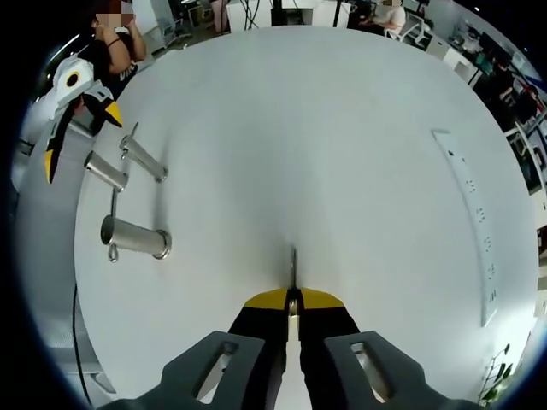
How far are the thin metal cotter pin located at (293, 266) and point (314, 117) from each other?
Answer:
The distance is about 5.8 in.
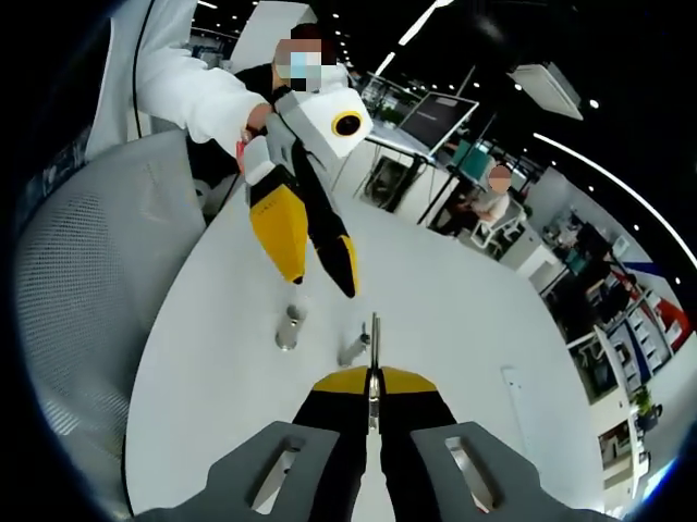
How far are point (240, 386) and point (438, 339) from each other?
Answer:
The distance is about 11.9 in.
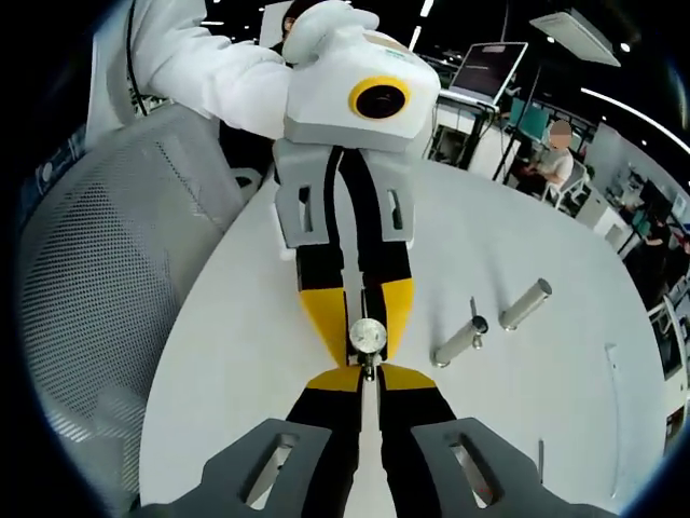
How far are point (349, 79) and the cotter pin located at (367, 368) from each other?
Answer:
The distance is about 5.3 in.
